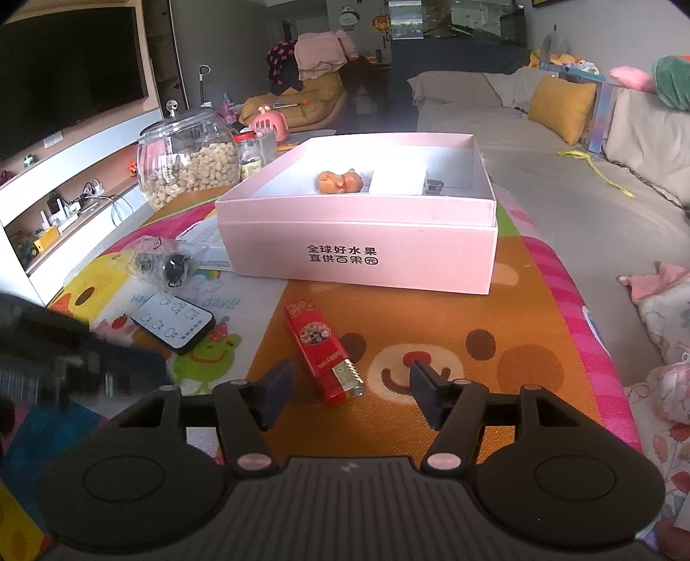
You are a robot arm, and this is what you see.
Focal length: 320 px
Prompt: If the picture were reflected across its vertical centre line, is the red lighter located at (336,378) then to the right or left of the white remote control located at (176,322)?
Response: left

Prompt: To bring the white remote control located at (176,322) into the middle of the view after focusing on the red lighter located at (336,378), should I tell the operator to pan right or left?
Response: left

